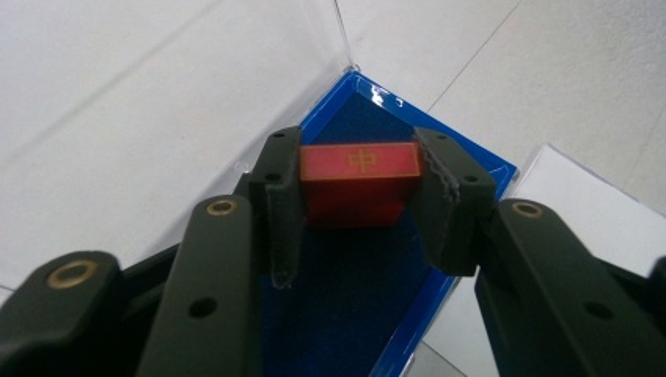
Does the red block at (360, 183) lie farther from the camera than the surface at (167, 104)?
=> No.
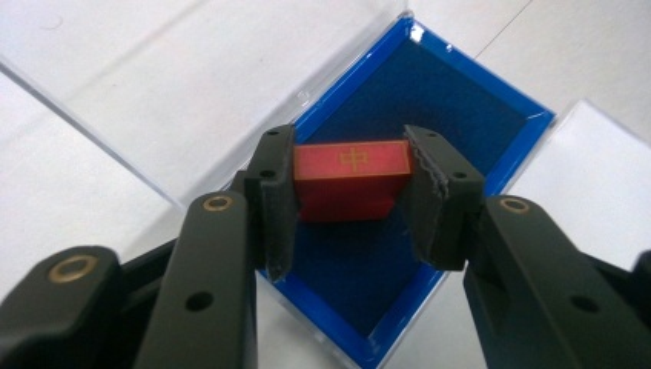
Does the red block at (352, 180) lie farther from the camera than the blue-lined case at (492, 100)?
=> No.
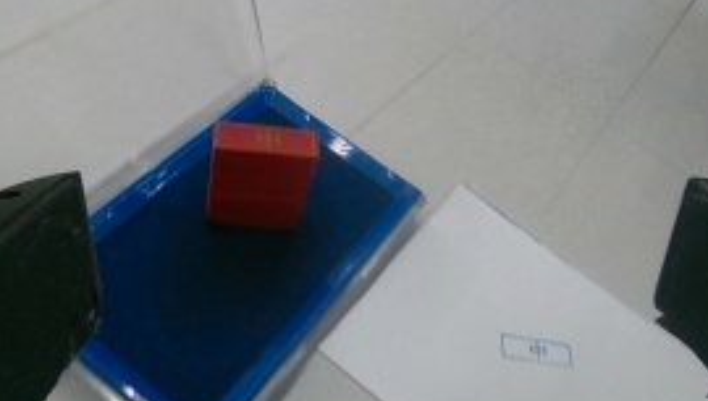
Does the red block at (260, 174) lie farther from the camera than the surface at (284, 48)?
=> No.
